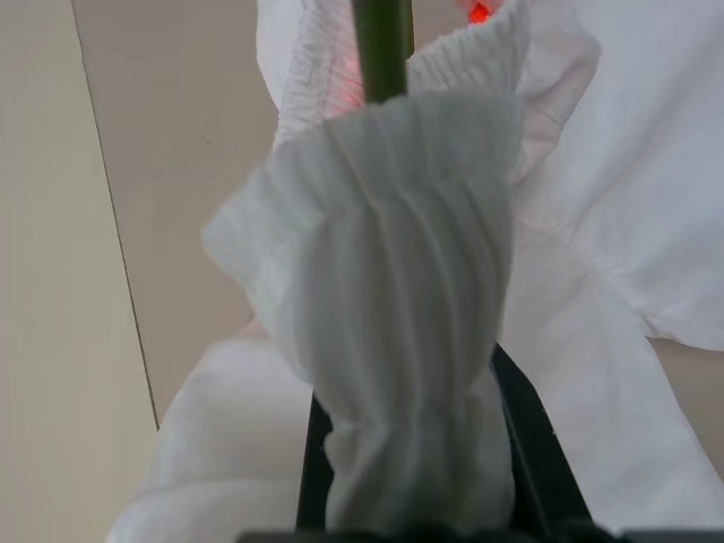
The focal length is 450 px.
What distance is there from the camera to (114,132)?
0.857 feet

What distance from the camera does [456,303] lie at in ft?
0.216

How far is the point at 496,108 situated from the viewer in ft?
0.241

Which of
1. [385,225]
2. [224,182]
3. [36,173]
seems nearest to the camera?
[385,225]

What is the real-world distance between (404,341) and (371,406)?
0.41 inches

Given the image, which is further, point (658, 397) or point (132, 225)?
point (132, 225)

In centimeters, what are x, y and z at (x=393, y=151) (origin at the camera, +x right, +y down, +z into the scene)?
(0.5, -1.9, 6.7)

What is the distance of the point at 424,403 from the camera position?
6.4 centimetres

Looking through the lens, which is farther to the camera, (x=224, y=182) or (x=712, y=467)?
(x=224, y=182)

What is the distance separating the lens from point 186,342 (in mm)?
212

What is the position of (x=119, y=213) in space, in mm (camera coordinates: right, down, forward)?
(-134, -34, 248)

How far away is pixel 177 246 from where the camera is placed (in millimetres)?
226

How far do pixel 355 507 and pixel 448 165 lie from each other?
5.2 cm

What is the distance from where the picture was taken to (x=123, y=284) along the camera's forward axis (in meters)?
0.239

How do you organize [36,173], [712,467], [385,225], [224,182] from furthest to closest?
[36,173] → [224,182] → [712,467] → [385,225]

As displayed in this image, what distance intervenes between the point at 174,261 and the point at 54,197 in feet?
0.379

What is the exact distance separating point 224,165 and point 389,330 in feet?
0.608

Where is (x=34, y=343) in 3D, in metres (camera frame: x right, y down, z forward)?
(-0.191, 0.041, 0.260)

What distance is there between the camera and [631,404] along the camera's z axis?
137 mm

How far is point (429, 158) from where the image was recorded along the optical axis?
0.222 feet

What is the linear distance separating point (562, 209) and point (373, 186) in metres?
0.108

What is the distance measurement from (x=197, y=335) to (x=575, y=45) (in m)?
0.188

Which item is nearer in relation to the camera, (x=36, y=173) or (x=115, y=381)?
(x=115, y=381)
